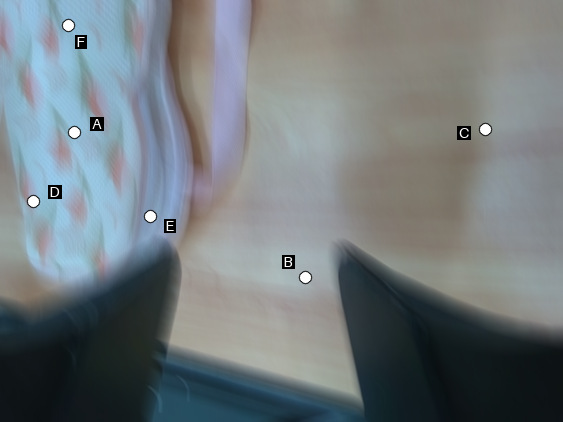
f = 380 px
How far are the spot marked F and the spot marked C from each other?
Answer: Roughly 10.4 in
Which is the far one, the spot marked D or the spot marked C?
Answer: The spot marked D
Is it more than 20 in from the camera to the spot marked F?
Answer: No
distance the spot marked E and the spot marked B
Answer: Roughly 4.5 in
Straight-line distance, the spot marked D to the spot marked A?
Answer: Roughly 3.1 in
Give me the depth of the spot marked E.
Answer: Roughly 10.1 in
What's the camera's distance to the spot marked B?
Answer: Roughly 9.6 in
